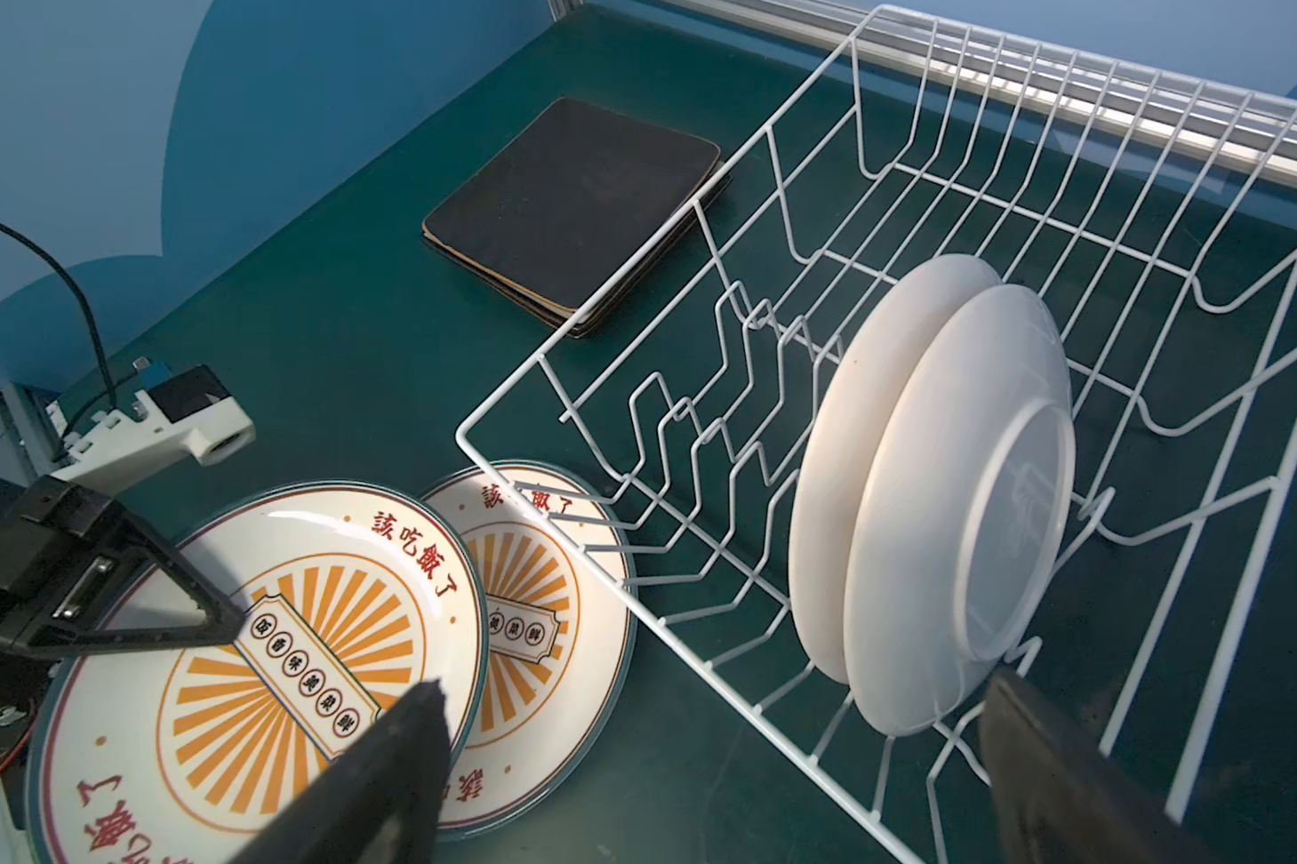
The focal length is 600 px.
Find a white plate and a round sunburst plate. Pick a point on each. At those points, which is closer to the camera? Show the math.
White plate: at (901, 327), depth ≈ 23.6 cm
Round sunburst plate: at (178, 741), depth ≈ 28.5 cm
Comparison: 23.6 < 28.5
Closer: white plate
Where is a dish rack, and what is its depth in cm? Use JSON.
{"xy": [860, 194], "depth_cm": 53.0}
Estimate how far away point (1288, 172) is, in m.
0.383
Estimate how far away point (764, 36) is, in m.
0.646
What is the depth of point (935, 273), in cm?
25.5
